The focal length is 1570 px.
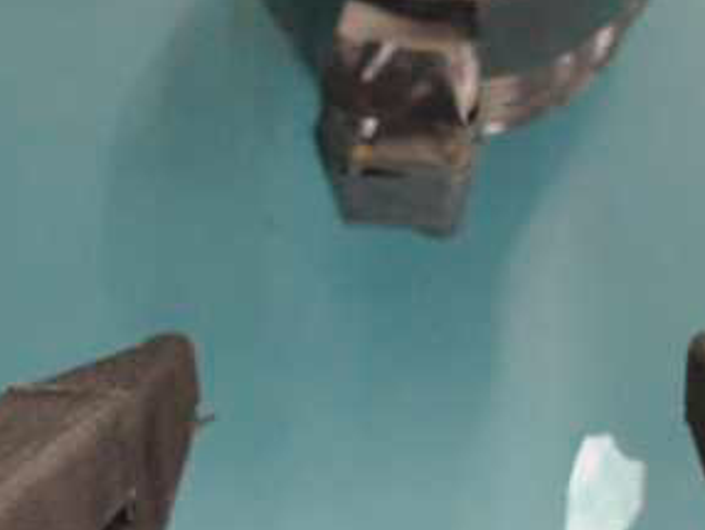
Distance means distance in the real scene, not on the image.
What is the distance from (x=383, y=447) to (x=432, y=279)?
0.03 m

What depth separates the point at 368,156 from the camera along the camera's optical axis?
20.2 centimetres

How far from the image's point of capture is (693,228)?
262mm

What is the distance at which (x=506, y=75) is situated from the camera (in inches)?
9.13

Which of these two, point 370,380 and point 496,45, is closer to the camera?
point 496,45

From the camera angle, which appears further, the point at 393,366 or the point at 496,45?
the point at 393,366

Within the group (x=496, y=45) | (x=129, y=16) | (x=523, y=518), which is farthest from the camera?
(x=129, y=16)

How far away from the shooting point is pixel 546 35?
8.70 inches

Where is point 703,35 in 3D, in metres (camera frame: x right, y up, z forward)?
(0.061, 0.040, 0.271)

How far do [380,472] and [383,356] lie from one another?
0.02m

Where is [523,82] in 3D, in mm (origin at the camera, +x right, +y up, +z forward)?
(26, 28, 238)

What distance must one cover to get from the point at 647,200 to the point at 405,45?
79 mm

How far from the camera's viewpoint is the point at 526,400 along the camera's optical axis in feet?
0.84

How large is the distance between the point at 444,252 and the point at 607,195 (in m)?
0.03

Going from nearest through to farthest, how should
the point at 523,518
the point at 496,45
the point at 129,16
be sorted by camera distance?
the point at 496,45 < the point at 523,518 < the point at 129,16

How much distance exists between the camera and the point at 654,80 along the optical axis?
270 millimetres

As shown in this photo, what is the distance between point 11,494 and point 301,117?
0.553 ft

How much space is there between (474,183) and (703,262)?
4.1 cm

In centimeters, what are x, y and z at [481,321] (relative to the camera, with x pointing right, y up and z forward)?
(2.2, -0.9, 26.1)

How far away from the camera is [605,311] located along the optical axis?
260 mm

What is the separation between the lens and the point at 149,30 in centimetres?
27.9

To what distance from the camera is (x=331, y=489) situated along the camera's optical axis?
10.09 inches
